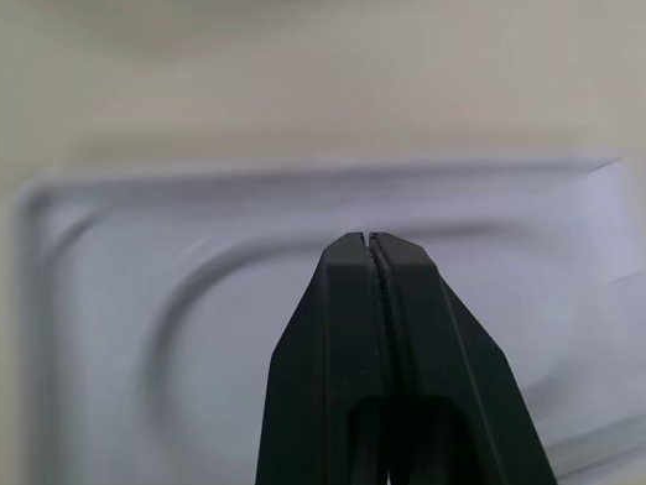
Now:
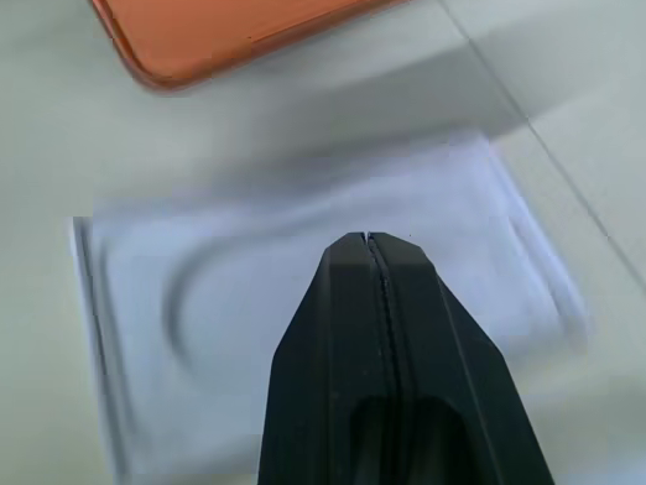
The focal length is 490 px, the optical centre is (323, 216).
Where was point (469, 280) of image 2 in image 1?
[527, 332]
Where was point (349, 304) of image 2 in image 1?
on the gripper
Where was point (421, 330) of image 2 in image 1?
on the gripper
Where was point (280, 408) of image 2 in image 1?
on the gripper
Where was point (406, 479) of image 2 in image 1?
on the gripper
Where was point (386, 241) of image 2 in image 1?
on the gripper
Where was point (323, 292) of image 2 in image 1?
on the gripper
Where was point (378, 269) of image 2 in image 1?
on the gripper
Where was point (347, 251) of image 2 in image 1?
on the gripper
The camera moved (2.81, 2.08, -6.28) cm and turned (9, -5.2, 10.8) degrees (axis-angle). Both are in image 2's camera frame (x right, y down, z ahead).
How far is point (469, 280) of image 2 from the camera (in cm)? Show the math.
Same point in image 1: (527, 332)
Lens distortion: small
With the camera's turn undone = (527, 332) rotated by (-9, 5.2, -10.8) degrees = (620, 375)
Parallax in x = 620 - 469 = 151 px
Pixels from centre = 620 - 323 = 297 px
Depth = (focal length * move right - pixels from centre * move ahead) / parallax = (490 * 2.81 - 297 * (-6.28)) / 151 = (1376.9 - (-1865.16)) / 151 = 3242.06 / 151 = 21.5 cm
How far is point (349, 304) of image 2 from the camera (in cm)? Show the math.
Same point in image 1: it moves with the camera, so can't triangulate
Estimated depth ≈ 7.0 cm
